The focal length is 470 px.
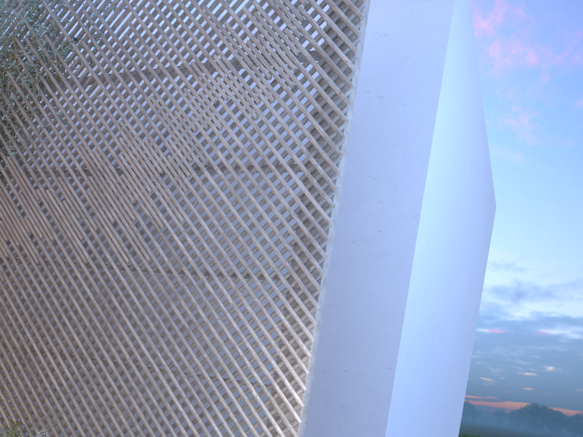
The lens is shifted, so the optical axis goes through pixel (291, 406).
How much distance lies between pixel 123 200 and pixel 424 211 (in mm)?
2461

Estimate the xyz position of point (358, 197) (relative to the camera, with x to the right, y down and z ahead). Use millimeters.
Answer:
(590, -1830, 4098)

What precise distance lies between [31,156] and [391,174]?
3099mm

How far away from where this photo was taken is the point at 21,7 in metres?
3.94

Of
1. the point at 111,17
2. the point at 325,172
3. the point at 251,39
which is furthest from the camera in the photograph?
the point at 111,17

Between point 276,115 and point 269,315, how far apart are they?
139cm

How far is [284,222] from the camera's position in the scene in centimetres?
322

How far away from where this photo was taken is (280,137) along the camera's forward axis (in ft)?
10.6

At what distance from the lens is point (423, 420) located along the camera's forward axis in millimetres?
5302

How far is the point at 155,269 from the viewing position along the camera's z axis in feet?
12.0

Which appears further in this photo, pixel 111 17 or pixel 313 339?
pixel 111 17

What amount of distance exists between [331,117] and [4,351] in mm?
3302

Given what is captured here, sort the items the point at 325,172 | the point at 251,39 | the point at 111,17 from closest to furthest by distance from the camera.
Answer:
the point at 325,172 → the point at 251,39 → the point at 111,17

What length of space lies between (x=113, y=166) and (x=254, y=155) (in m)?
1.27

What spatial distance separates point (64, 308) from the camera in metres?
5.76

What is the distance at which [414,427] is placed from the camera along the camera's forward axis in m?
4.92

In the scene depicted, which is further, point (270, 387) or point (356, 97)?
point (356, 97)

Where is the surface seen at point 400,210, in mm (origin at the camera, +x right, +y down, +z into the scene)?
(915, -1649, 3930)

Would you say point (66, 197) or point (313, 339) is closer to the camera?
point (313, 339)

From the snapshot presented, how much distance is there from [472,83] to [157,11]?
125 inches

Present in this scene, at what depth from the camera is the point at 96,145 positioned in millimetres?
3797

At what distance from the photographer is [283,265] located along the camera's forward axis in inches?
129

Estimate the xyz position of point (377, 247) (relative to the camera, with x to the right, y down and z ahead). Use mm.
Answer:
(738, -1365, 4007)
